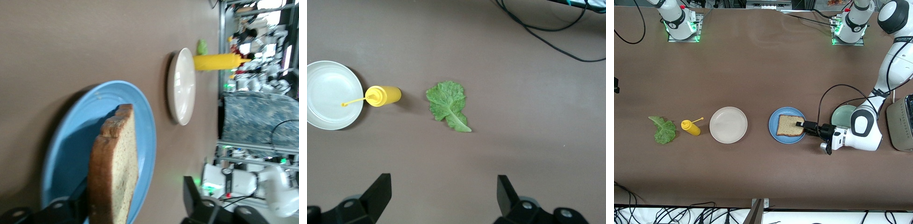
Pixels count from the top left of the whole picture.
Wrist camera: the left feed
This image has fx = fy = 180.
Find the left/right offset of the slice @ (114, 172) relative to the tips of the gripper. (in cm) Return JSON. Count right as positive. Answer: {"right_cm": -1.7}
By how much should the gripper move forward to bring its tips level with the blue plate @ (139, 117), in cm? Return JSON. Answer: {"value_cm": 12.4}
